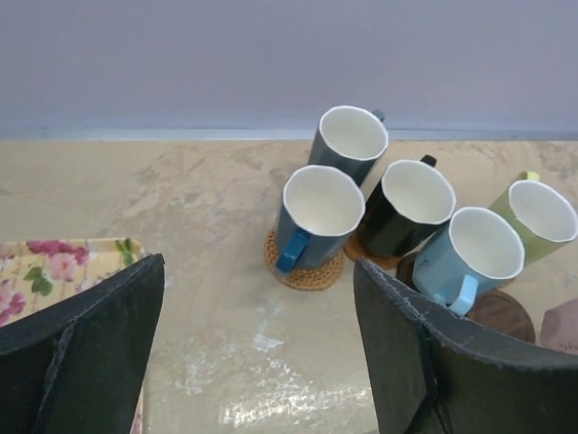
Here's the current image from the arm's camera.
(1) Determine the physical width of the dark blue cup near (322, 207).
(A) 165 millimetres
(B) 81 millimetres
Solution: (B) 81 millimetres
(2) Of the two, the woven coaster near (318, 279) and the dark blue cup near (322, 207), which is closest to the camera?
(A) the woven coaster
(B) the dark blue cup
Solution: (B) the dark blue cup
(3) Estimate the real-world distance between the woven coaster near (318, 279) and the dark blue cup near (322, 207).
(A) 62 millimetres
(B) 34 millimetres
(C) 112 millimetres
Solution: (C) 112 millimetres
